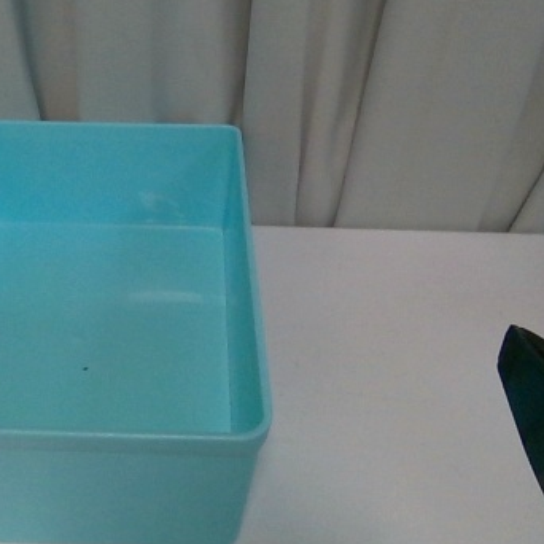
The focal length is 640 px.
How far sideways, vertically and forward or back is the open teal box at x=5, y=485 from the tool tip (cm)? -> left 8.7 cm, down 18.8 cm and forward 10.7 cm
